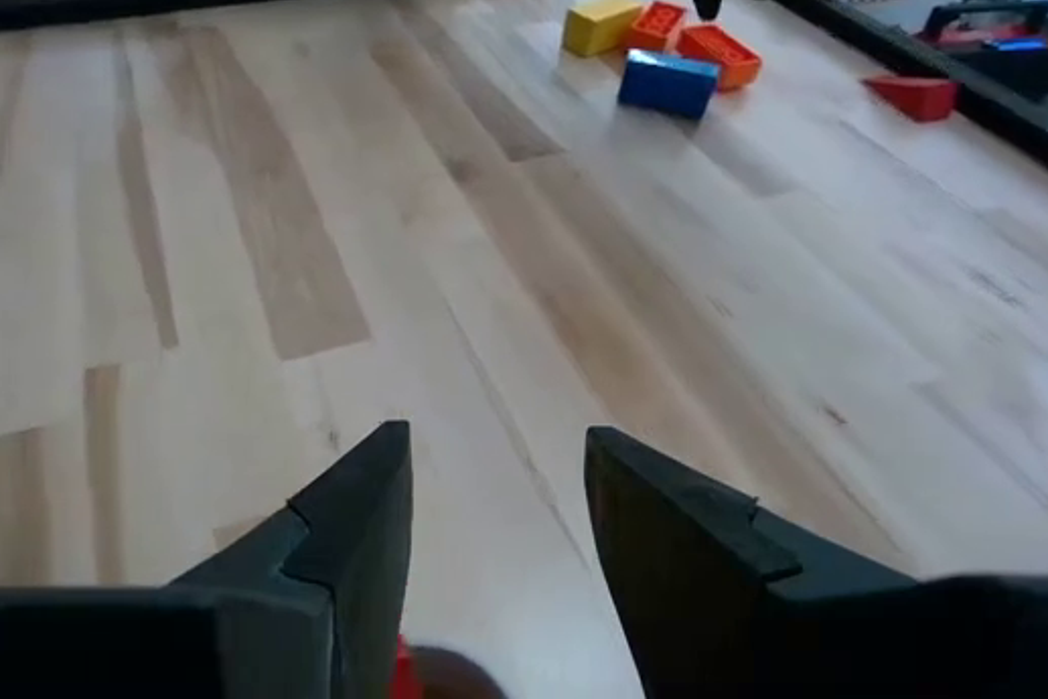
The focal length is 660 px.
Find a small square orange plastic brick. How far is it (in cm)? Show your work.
Pixel: (706, 43)
Edges: (689, 28), (750, 83)
Apparent size = √((750 - 689)² + (83 - 28)²) = 82 px
Physical size ≈ 6.6 cm
Distance from the camera = focal length × physical size / apparent size = 660 × 6.6 / 82 = 53.1 cm
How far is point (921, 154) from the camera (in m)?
0.460
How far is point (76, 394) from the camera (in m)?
0.298
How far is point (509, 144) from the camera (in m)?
0.445
